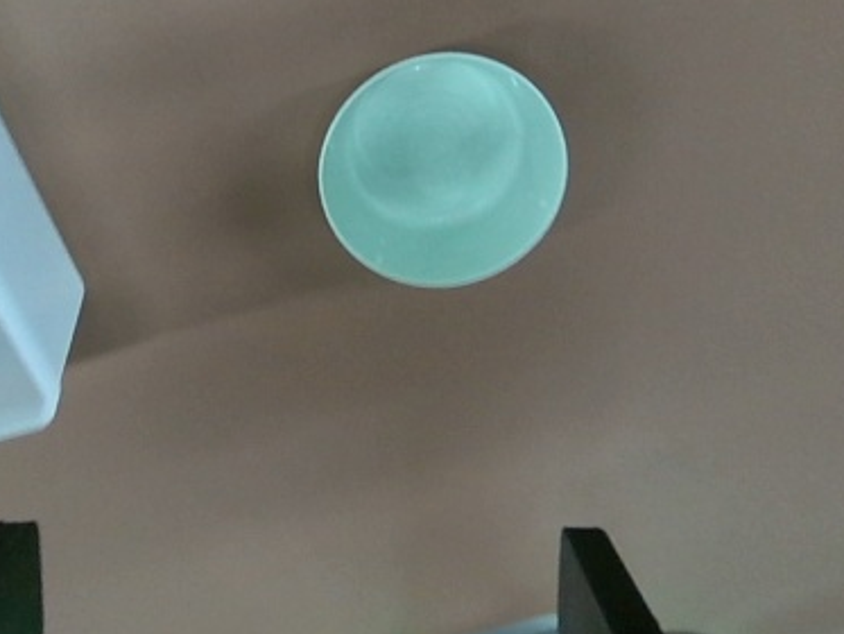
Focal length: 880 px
the bowl near column 446, row 159 offset from the fingertips along pointing direction = 30.8 centimetres
fingertip-to-bowl near column 446, row 159 lateral offset = right: 5.6 centimetres
wrist cam up-down from the tool axis to the bowl near column 446, row 159 = up: 6.2 centimetres
